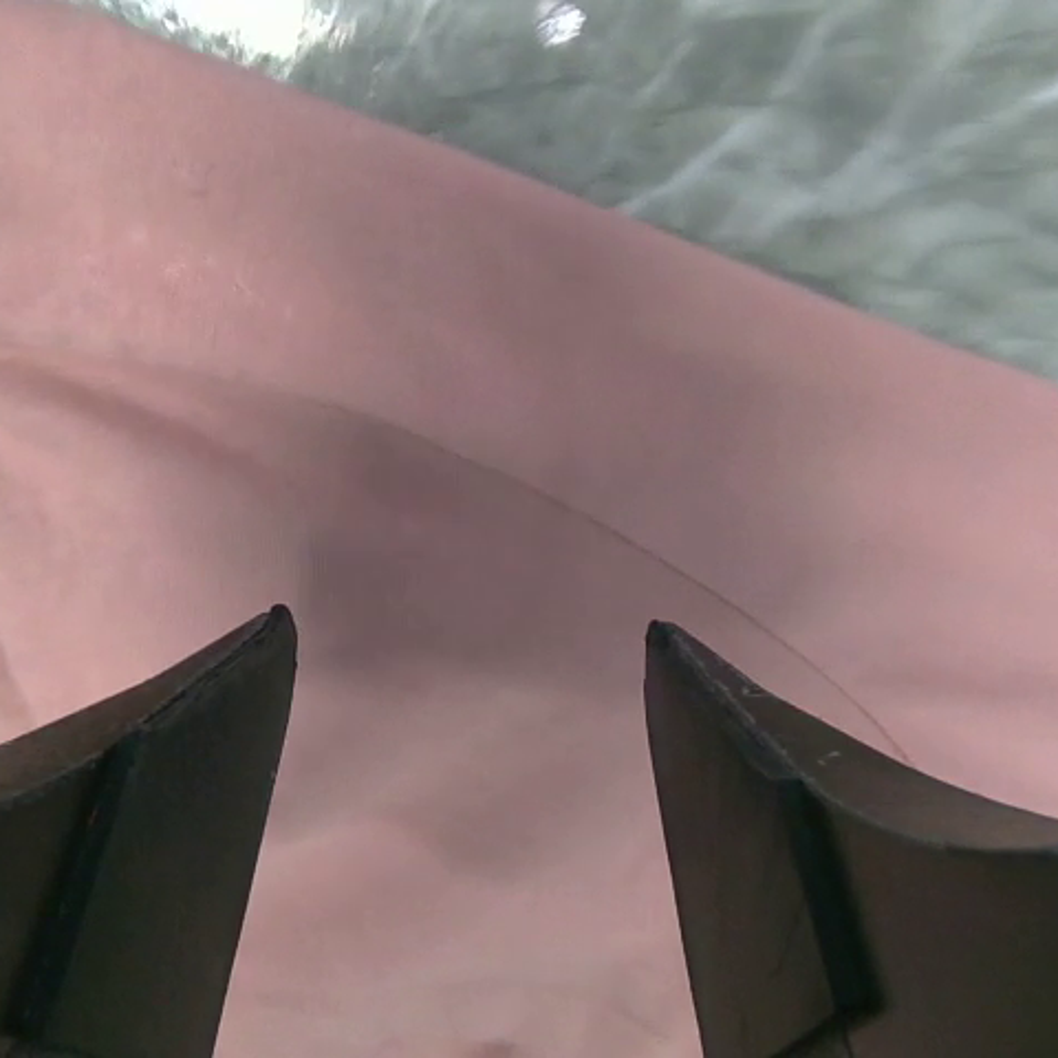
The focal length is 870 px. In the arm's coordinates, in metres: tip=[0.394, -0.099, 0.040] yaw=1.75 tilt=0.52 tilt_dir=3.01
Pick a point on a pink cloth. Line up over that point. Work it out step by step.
Pink cloth: at (179, 347)
Where the gripper would land: (452, 577)
Gap right in the picture ≈ -0.046 m
Gap up in the picture ≈ 0.047 m
Picture right, in the arm's axes = (cos(yaw), sin(yaw)) = (cos(1.75), sin(1.75)) = (-0.178, 0.984)
Picture up, in the arm's axes = (-sin(yaw), cos(yaw)) = (-0.984, -0.178)
Move = gap right × picture right + gap up × picture up = -0.046 × (-0.178, 0.984) + 0.047 × (-0.984, -0.178) = (-0.038, -0.054) m
Target = tip + move = (0.394, -0.099) + (-0.038, -0.054) = (0.356, -0.153) m
Length of the move = √((-0.038)² + (-0.054)²) = 0.066 m
Lined up already (within 0.02 m)? 0.066 ≥ 0.02, so no
